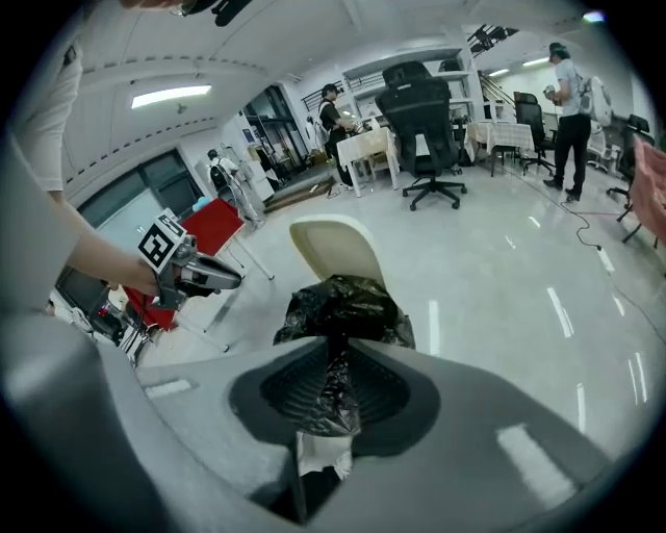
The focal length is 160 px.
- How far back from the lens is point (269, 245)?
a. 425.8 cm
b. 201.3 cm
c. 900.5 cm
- b.
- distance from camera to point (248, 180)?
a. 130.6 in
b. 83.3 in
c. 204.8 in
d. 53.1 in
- a.
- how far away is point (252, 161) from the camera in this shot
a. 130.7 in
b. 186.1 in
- a.
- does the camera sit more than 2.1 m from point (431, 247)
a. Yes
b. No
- b.
